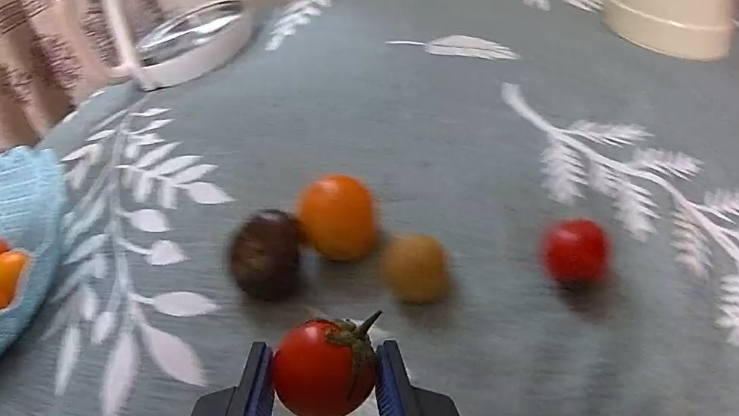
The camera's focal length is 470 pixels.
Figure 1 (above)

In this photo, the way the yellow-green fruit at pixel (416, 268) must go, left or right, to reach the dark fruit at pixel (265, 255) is left.
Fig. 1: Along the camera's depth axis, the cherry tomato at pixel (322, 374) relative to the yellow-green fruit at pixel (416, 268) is closer.
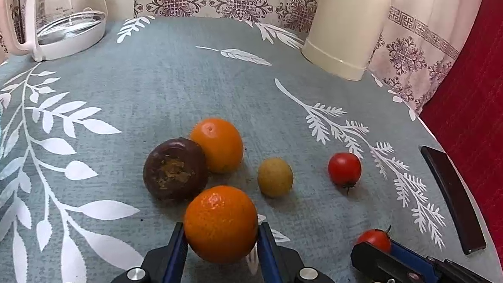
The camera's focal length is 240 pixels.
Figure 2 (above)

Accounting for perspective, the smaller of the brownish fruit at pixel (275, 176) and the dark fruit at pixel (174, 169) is the brownish fruit.
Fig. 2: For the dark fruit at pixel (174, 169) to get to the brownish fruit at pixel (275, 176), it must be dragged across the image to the right.
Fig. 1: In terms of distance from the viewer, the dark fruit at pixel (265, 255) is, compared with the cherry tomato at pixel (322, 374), farther.
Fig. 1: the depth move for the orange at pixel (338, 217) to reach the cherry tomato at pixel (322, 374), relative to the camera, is closer
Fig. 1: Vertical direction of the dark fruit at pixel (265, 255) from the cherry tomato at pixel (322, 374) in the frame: up
